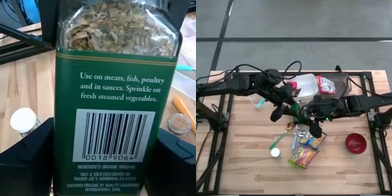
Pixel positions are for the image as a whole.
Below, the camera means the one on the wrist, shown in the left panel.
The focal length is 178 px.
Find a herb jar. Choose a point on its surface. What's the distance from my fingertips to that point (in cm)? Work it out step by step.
Where the fingertips would meet: pixel (98, 127), depth ≈ 10.9 cm
Herb jar: pixel (117, 93), depth ≈ 6.2 cm
Ahead = object depth - fingertip depth = 6.2 - 10.9 = -4.7 cm
Right of the fingertips ≈ 0.2 cm
Down from the fingertips ≈ -2.0 cm
Distance = sqrt(ahead^2 + right^2 + down^2) = sqrt((-4.7)^2 + 0.2^2 + (-2.0)^2) = 5.1 cm
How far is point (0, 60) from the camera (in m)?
0.578
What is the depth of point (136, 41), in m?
0.057
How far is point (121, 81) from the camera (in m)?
0.061
